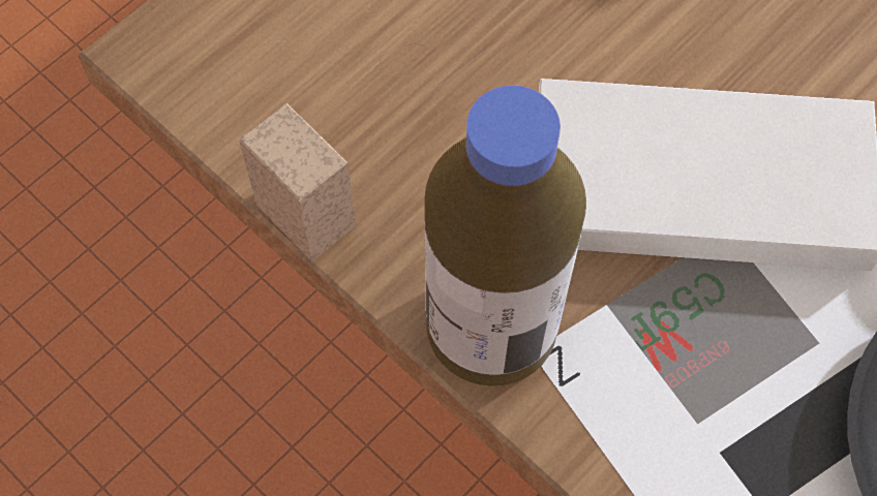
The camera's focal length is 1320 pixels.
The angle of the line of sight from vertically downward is 25 deg.
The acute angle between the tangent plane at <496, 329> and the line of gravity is 0 deg.
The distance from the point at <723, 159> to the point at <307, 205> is 7 inches.
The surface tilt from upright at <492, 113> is 90 deg.
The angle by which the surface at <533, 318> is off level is 90 deg.
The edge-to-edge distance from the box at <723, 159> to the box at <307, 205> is 3 inches.
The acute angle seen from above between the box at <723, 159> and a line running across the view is 4 deg.
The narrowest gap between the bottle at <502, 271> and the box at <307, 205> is 2 inches.
